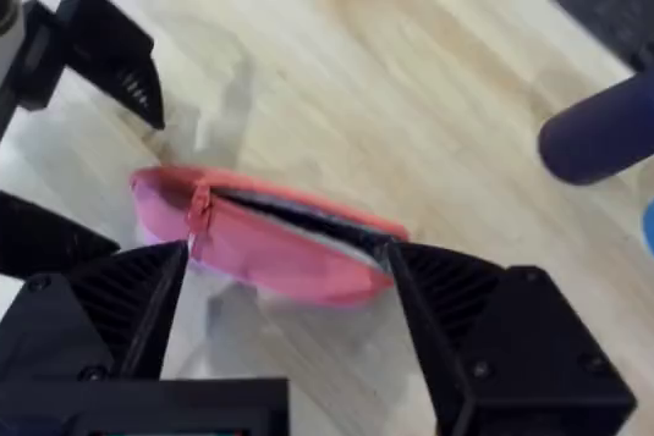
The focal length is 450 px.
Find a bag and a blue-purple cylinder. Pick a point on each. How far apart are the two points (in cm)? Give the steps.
Bag: at (265, 246), depth ≈ 33.5 cm
Blue-purple cylinder: at (606, 122), depth ≈ 35.6 cm
Offset across the image ≈ 28.8 cm
Depth offset = 35.6 - 33.5 = 2.1 cm
Straight-line distance = √(offset across the image² + depth offset²) = √(28.8² + 2.1²) = 28.9 cm
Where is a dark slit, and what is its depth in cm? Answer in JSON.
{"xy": [301, 216], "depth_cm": 32.9}
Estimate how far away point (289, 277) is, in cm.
34.4
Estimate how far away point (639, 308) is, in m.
0.409
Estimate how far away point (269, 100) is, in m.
0.439
